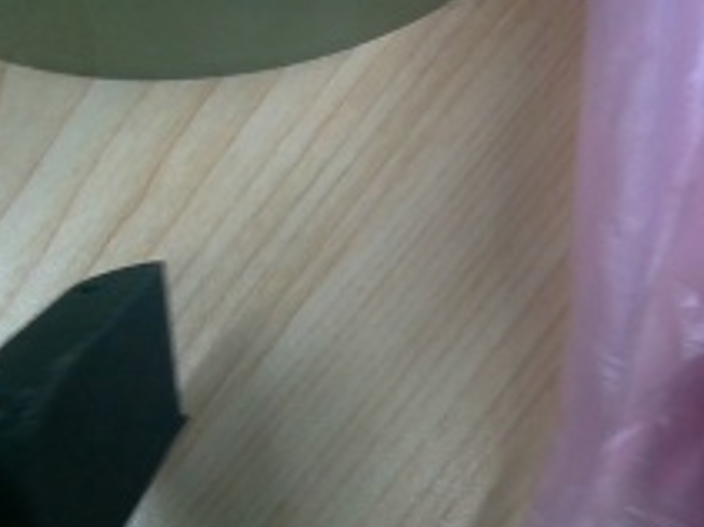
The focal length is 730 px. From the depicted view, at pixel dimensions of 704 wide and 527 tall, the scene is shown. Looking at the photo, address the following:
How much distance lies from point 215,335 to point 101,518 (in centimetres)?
3.9

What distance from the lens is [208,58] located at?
12.6 centimetres

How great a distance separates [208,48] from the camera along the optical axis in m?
0.12

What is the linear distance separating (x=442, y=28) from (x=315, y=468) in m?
0.08

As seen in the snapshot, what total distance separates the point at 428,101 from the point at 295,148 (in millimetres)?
25

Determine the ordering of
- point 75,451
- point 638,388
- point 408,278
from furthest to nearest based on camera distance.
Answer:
1. point 408,278
2. point 638,388
3. point 75,451

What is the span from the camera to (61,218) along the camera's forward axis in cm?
11.9

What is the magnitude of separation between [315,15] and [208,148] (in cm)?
2.8

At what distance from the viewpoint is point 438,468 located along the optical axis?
0.10m

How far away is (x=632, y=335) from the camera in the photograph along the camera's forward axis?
92mm

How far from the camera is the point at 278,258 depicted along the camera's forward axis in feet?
0.38

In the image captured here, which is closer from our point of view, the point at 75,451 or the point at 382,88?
the point at 75,451

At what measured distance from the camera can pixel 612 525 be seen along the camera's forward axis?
82mm

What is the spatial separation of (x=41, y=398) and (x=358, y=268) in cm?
5.7

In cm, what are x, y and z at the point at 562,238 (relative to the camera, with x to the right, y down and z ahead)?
(3.3, -0.4, 11.3)

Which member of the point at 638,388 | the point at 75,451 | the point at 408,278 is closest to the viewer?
the point at 75,451

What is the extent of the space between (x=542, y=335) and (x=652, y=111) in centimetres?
3.7

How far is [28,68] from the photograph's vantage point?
133mm

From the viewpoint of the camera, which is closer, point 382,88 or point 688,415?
point 688,415

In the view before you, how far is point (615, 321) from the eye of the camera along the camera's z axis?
9.6 centimetres

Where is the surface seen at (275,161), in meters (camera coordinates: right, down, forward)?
(-0.012, -0.017, 0.122)

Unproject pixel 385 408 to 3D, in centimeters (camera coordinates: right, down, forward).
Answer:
(0.5, 2.1, 10.3)

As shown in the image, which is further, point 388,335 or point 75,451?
point 388,335
